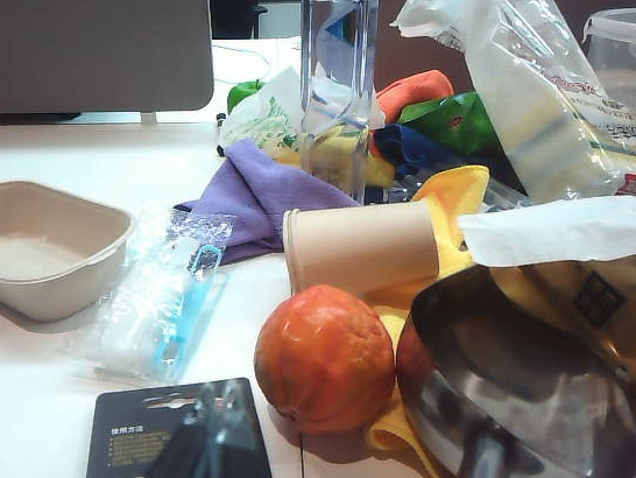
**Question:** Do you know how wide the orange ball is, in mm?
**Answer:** approx. 70 millimetres

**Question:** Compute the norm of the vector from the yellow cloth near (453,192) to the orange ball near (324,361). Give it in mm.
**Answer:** approx. 225 millimetres

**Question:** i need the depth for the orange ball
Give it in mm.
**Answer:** approx. 254 millimetres

